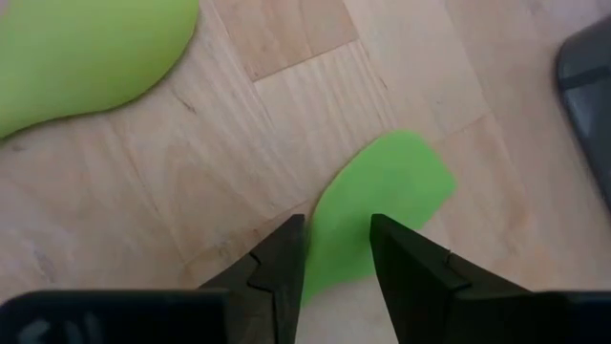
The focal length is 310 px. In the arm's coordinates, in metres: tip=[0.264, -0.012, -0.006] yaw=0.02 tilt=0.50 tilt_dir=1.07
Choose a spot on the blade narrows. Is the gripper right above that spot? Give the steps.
Blade narrows: pixel (336, 243)
Where the gripper would land: (331, 225)
Gap right in the picture ≈ 0.002 m
Gap up in the picture ≈ -0.007 m
Picture right, in the arm's axes = (cos(yaw), sin(yaw)) = (cos(0.02), sin(0.02)) = (1.000, 0.020)
Picture up, in the arm's axes = (-sin(yaw), cos(yaw)) = (-0.020, 1.000)
Move = gap right * picture right + gap up * picture up = 0.002 * (1.000, 0.020) + (-0.007) * (-0.020, 1.000) = (0.002, -0.007) m
New position = tip + move = (0.264, -0.012) + (0.002, -0.007) = (0.266, -0.019) m
Length of the move = sqrt(0.002^2 + (-0.007)^2) = 0.007 m
Lined up (within 0.02 m)? 0.007 < 0.02, so yes
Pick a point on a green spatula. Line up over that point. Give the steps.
Green spatula: pixel (383, 195)
Where the gripper would land: (331, 225)
Gap right in the picture ≈ 0.021 m
Gap up in the picture ≈ 0.012 m
Picture right, in the arm's axes = (cos(yaw), sin(yaw)) = (cos(0.02), sin(0.02)) = (1.000, 0.020)
Picture up, in the arm's axes = (-sin(yaw), cos(yaw)) = (-0.020, 1.000)
Move = gap right * picture right + gap up * picture up = 0.021 * (1.000, 0.020) + 0.012 * (-0.020, 1.000) = (0.021, 0.012) m
New position = tip + move = (0.264, -0.012) + (0.021, 0.012) = (0.285, 0.000) m
Length of the move = sqrt(0.021^2 + 0.012^2) = 0.024 m
Lined up before moving (within 0.02 m)? 0.024 >= 0.02, so no
